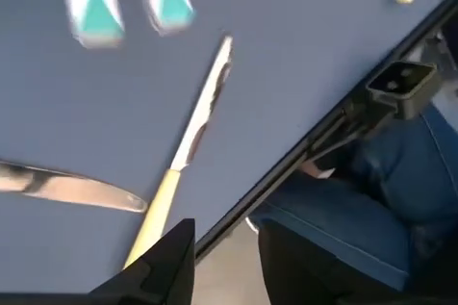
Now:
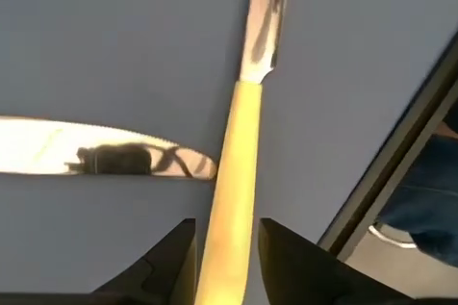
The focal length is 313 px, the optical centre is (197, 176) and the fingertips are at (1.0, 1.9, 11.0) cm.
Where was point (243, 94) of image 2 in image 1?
[170, 176]
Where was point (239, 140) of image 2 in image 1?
[162, 200]
